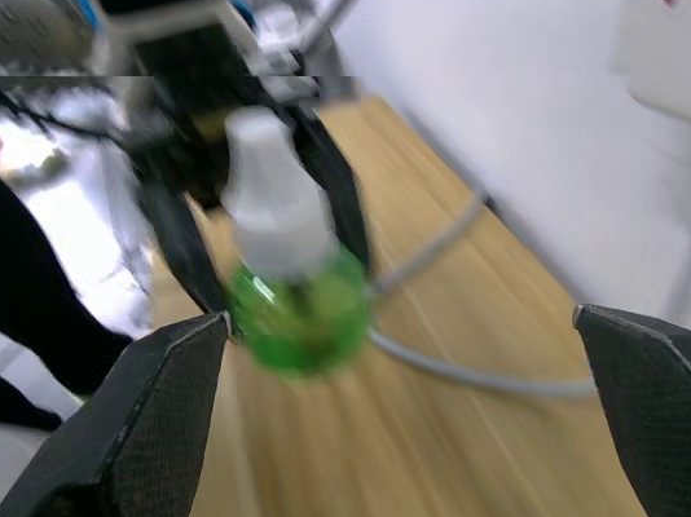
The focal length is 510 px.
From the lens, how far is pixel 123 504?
0.193 ft

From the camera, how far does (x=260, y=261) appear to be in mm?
137

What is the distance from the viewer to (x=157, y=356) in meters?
0.076

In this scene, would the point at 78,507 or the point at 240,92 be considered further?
the point at 240,92

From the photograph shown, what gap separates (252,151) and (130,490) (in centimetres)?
7.8

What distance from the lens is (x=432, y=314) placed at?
360mm

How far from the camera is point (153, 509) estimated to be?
0.066 m

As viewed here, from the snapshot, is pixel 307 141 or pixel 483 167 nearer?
pixel 307 141

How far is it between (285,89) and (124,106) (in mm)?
57

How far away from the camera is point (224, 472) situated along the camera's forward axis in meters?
0.302

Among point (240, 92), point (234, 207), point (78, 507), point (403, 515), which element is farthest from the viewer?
point (403, 515)

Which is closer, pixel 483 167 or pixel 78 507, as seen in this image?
pixel 78 507

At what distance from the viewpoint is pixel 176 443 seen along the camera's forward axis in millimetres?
74

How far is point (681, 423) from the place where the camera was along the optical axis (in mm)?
68

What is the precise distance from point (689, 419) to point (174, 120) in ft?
0.536

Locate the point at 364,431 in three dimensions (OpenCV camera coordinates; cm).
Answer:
(1.1, 10.6, 30.6)

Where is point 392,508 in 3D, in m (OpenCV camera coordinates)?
(0.026, 0.138, 0.273)

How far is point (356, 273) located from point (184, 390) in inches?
3.15

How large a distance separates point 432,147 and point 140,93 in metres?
0.422

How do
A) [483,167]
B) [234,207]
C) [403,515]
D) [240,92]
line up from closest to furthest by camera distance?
1. [234,207]
2. [240,92]
3. [403,515]
4. [483,167]

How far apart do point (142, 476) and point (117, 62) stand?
153 mm

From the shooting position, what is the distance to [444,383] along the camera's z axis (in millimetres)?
320

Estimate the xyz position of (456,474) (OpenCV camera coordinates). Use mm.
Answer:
(63, 123, 279)
